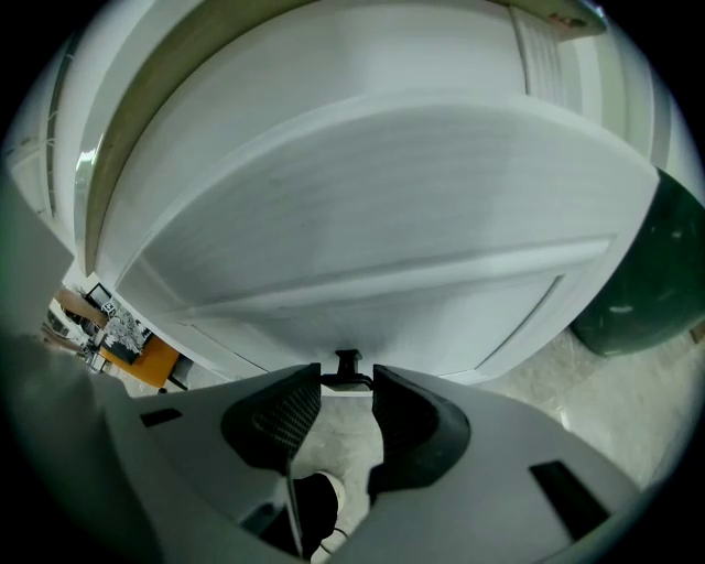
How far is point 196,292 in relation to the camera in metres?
0.077

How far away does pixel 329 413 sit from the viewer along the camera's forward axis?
48.4 cm

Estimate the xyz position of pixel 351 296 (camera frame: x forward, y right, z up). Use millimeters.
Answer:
(69, 0, -6)

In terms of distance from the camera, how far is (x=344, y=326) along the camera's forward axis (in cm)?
8.6

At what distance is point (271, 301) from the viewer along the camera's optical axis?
0.075 metres

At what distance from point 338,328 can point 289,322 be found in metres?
0.028

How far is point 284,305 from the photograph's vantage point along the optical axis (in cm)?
7.7

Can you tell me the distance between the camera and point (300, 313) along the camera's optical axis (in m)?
0.081

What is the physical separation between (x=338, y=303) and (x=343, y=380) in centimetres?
5.7

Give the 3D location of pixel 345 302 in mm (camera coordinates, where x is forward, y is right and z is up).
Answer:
(72, -3, -9)

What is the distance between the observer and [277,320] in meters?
0.087

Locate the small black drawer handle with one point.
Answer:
(347, 365)

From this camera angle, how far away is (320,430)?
1.466 feet
